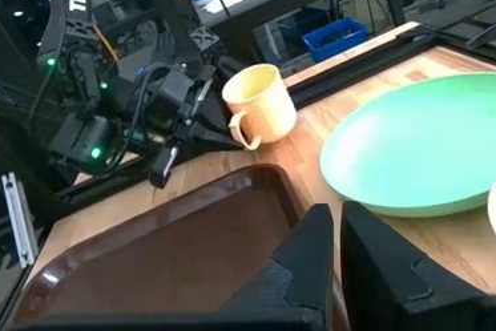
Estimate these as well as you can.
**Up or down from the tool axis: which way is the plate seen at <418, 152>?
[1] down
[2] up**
[1] down

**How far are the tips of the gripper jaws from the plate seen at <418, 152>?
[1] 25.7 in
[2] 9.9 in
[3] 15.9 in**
[3] 15.9 in

